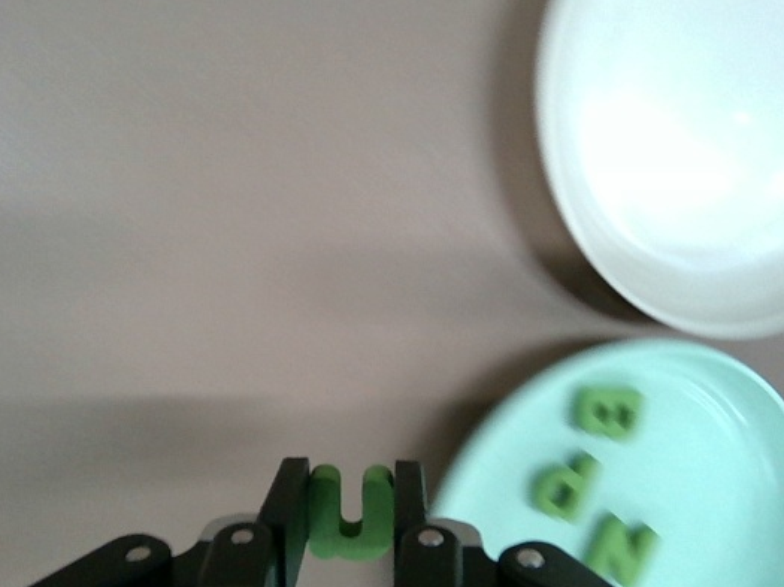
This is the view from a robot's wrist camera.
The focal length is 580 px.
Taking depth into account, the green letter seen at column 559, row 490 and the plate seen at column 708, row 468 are 3.3 inches apart.
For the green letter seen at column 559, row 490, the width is 0.9 inches.
